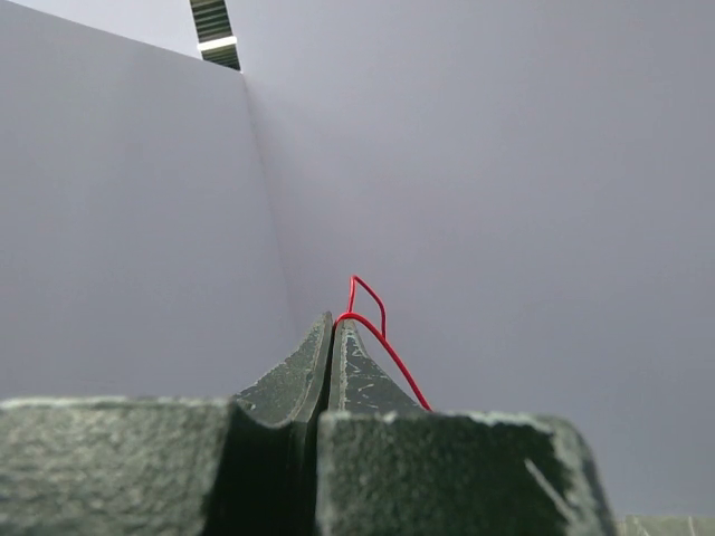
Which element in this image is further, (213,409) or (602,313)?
(602,313)

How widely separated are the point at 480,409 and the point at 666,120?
1.843 ft

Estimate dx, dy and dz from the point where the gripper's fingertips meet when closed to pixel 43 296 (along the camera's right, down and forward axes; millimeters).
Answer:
(-267, 5, 228)

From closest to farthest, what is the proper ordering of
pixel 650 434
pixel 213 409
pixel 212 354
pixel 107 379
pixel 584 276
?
pixel 213 409, pixel 107 379, pixel 212 354, pixel 584 276, pixel 650 434

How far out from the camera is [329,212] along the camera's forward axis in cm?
77.8

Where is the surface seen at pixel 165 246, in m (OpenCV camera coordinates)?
(-0.230, -0.030, 0.528)

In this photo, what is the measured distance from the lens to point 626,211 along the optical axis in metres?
0.677

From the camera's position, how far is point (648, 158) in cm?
65.1

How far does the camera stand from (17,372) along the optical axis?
1.155ft

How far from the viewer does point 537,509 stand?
0.097ft

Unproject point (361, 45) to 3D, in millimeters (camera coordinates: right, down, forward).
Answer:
(9, -357, 687)

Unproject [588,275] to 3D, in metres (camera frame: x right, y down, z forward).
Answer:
(0.384, 0.007, 0.718)

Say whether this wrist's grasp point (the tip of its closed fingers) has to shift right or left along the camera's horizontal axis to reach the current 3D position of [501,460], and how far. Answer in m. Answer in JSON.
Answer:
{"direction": "right", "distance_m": 0.016}

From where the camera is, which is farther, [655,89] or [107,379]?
[655,89]

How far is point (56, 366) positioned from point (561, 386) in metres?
0.758

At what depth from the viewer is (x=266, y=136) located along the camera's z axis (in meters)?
0.760

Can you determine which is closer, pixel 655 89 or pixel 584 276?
pixel 655 89

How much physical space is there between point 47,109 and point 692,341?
93.4 centimetres

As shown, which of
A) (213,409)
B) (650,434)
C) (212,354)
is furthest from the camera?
(650,434)

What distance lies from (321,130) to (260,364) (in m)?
0.404

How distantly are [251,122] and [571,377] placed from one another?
2.370 ft

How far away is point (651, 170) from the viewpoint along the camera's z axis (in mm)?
655

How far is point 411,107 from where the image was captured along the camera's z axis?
27.46 inches

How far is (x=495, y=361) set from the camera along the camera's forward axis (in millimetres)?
792

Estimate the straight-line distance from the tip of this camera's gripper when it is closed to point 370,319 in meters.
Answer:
0.671

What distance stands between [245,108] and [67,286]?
1.507ft

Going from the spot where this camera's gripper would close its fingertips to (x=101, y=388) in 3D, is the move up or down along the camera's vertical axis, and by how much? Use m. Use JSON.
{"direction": "down", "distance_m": 0.097}
